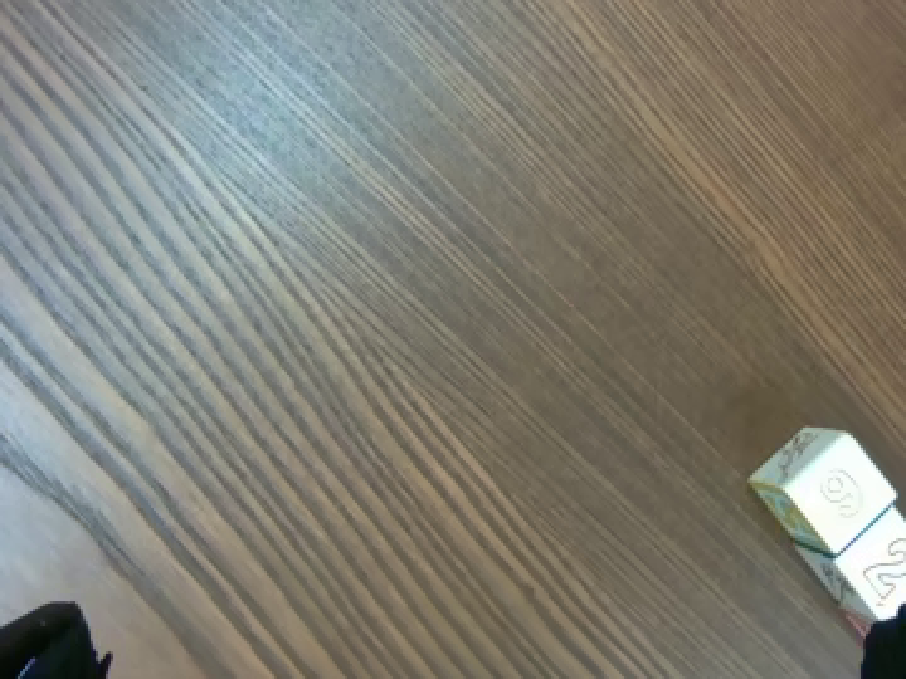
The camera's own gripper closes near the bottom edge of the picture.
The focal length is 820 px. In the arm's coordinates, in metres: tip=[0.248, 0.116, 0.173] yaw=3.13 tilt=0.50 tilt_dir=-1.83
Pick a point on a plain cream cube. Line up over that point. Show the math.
Plain cream cube: at (821, 484)
Spot straight below the gripper: (419, 471)
Gap right in the image: about 0.131 m
Gap up in the image: about -0.001 m
Image right, in the arm's axes = (cos(yaw), sin(yaw)) = (cos(3.13), sin(3.13)) = (-1.000, 0.012)
Image up, in the arm's axes = (-sin(yaw), cos(yaw)) = (-0.012, -1.000)
Move = gap right * image right + gap up * image up = 0.131 * (-1.000, 0.012) + (-0.001) * (-0.012, -1.000) = (-0.131, 0.003) m
Target = tip + move = (0.248, 0.116) + (-0.131, 0.003) = (0.117, 0.119) m
Length of the move = sqrt((-0.131)^2 + 0.003^2) = 0.131 m
Already lined up (within 0.02 m)? 0.131 >= 0.02, so no
